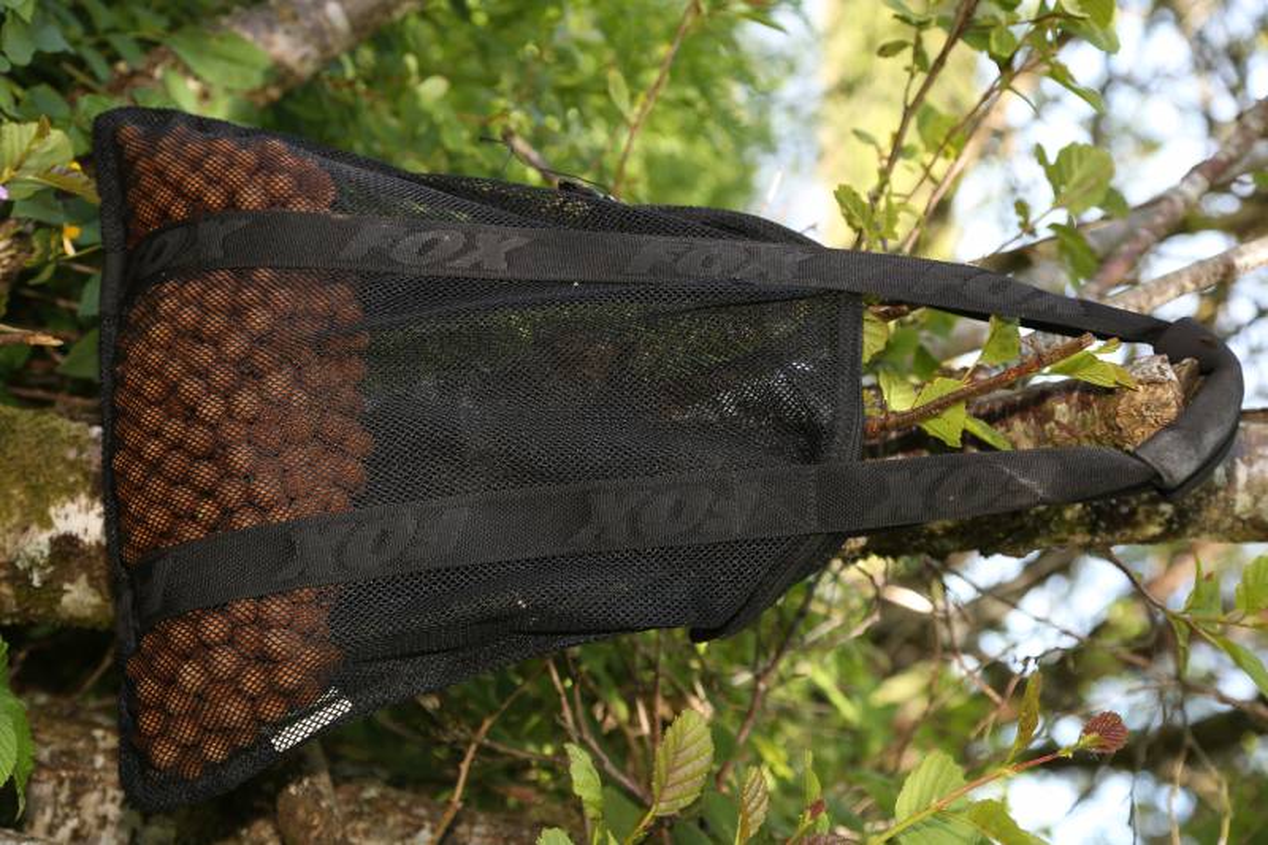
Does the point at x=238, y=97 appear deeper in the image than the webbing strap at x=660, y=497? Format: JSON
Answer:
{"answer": true}
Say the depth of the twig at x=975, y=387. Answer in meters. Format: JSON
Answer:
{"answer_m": 1.091}
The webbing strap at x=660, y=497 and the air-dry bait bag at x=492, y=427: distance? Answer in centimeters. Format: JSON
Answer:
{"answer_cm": 9.5}
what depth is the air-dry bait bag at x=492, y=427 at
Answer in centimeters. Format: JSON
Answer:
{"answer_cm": 104.8}
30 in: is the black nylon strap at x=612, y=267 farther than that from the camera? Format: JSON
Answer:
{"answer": true}
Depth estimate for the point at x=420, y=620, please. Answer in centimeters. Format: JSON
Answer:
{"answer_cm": 104.0}
